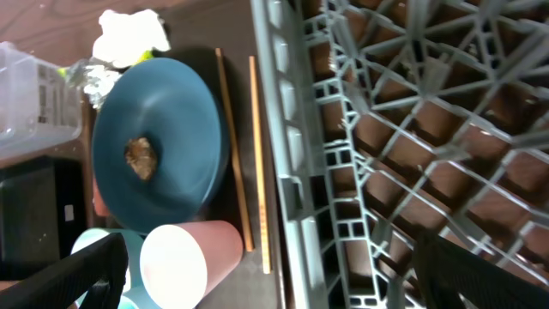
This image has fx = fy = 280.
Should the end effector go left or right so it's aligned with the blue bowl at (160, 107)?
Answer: left
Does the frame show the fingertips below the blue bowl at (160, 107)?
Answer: yes
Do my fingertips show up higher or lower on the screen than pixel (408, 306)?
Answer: higher
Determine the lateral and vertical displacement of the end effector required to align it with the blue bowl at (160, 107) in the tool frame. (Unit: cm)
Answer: left by 14.9 / down by 2.7
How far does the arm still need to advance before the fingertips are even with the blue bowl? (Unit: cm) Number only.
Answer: 28.7
